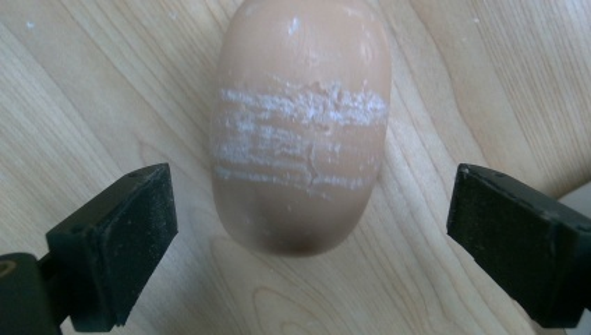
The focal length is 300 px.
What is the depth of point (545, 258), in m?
0.06
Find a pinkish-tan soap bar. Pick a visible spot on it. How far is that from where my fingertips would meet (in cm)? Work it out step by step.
Where the fingertips would meet: pixel (318, 185), depth: about 11.2 cm
Pinkish-tan soap bar: pixel (300, 115), depth: about 8.8 cm
Ahead = object depth - fingertip depth = 8.8 - 11.2 = -2.4 cm
Right of the fingertips: about -0.7 cm
Down from the fingertips: about -2.2 cm
Total distance = sqrt(ahead^2 + right^2 + down^2) = sqrt((-2.4)^2 + (-0.7)^2 + (-2.2)^2) = 3.3 cm
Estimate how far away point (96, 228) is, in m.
0.06
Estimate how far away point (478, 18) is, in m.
0.11
